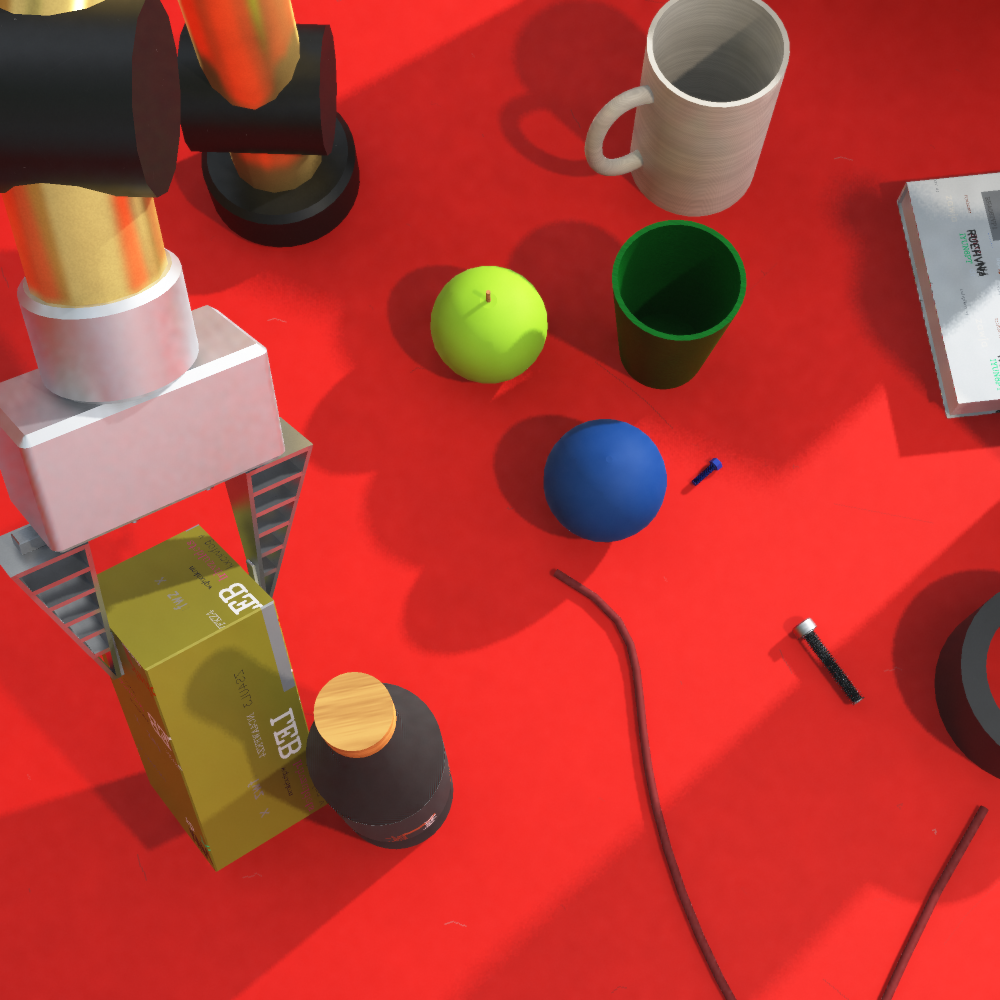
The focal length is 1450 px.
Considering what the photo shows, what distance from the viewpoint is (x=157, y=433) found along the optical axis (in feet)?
1.884

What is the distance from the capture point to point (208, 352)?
1.918ft

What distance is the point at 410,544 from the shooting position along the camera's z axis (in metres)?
0.810

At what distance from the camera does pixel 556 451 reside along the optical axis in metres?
0.773

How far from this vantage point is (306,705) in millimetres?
781

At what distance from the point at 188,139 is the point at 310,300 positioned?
123 millimetres

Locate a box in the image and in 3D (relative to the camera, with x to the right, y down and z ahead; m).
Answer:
[209,694], at (-0.128, 0.085, 0.638)

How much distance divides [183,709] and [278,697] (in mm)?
48

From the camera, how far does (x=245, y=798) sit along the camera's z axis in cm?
68.2

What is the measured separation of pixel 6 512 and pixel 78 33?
396 mm

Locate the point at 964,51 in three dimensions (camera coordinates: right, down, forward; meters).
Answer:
(0.292, -0.281, 0.912)

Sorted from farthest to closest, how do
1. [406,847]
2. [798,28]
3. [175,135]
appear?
[798,28], [406,847], [175,135]

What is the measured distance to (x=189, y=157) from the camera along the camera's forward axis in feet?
2.919

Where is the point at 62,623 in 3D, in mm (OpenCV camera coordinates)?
(-183, 52, 608)

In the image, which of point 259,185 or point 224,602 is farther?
point 259,185

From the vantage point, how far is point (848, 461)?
0.825 meters

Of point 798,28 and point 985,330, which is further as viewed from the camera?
point 798,28

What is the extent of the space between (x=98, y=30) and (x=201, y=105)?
285mm
